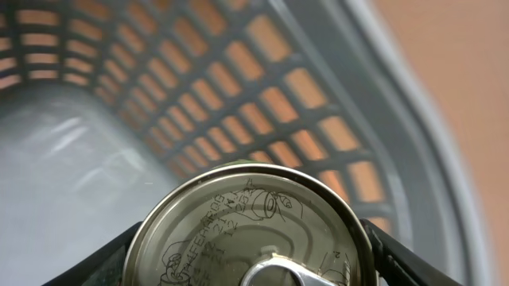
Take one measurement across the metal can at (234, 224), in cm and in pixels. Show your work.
Real size ~ 6.9 cm
Edge pixels: (142, 224), (359, 224)
Size in the image = 359 - 142 = 217 px
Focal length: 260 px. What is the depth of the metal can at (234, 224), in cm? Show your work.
Depth = focal length * real size / size in the image = 260 * 6.9 / 217 = 8.3 cm
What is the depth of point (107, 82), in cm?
24.6
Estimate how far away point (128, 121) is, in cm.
26.9
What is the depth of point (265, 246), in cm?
8.1
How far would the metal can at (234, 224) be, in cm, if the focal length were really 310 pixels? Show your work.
Depth = focal length * real size / size in the image = 310 * 6.9 / 217 = 9.9 cm
